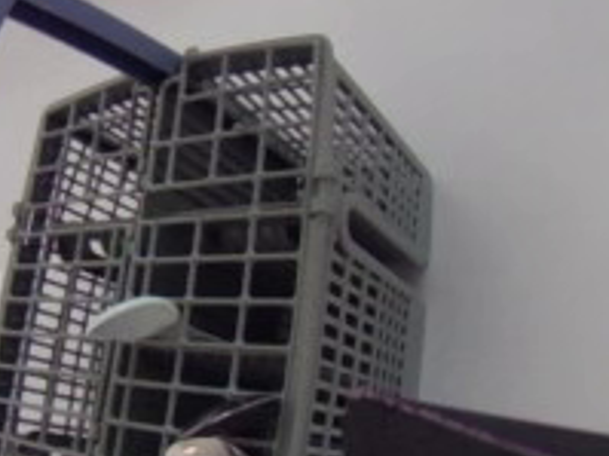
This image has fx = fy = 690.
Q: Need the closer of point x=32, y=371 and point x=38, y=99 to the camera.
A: point x=32, y=371
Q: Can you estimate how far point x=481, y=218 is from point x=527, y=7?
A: 4.5 inches
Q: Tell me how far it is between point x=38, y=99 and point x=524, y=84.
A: 14.6 inches
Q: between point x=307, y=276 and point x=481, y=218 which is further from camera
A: point x=481, y=218
